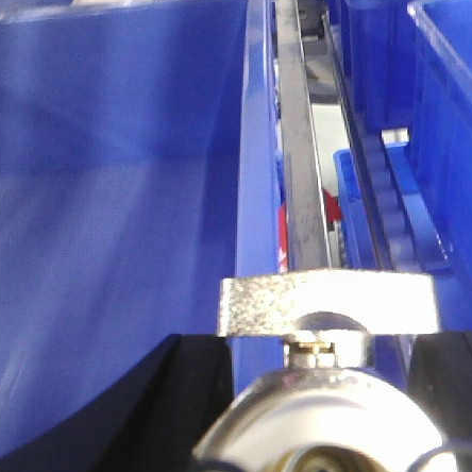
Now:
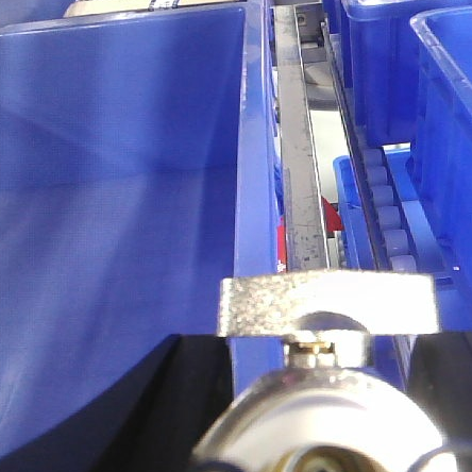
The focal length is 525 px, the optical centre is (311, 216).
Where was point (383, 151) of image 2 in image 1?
[381, 139]
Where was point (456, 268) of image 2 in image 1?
[451, 247]
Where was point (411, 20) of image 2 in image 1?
[409, 6]
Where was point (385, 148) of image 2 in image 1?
[384, 137]
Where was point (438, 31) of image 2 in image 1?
[434, 16]
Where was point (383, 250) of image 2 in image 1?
[381, 231]
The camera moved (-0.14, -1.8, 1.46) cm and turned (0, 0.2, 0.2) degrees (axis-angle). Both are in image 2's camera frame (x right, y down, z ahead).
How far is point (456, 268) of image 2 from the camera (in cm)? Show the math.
Same point in image 1: (451, 247)
Lens distortion: small
With the camera's turn undone = (451, 247) rotated by (0, -0.2, -0.2) degrees = (449, 246)
Disparity in y = 246 − 268 = -22 px
Pixels from centre = 246 − 216 = 30 px
Depth = (focal length × move down − pixels from centre × move ahead) / disparity = (525 × (-1.8) − 30 × 1.46) / (-22) = (-945 − 43.8) / (-22) = -988.8 / (-22) = 44.9 cm
